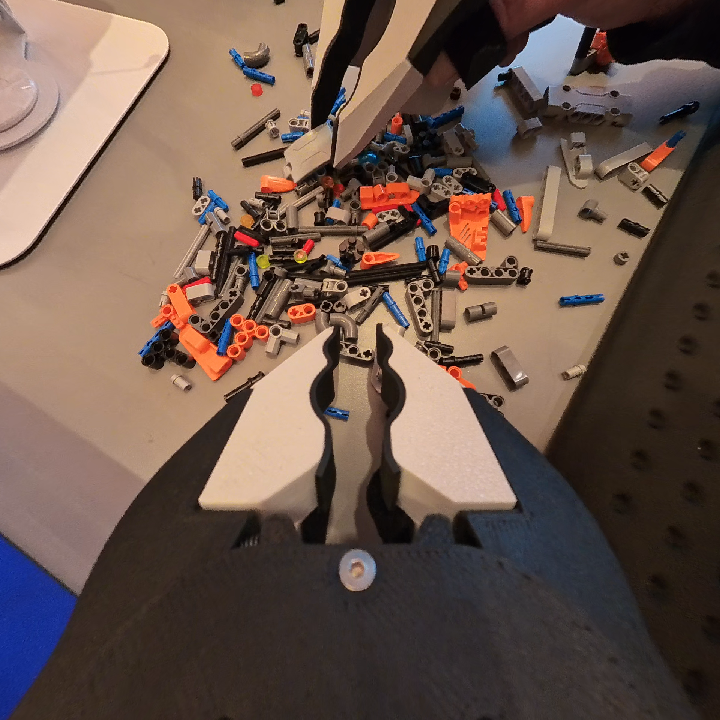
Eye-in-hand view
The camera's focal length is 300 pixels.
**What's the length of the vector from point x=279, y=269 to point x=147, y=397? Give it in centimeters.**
10.1 centimetres

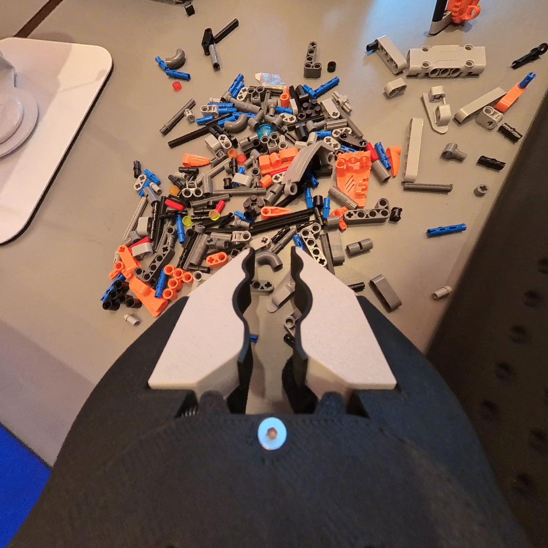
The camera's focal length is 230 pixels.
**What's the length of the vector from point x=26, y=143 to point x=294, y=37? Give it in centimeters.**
27.4 centimetres

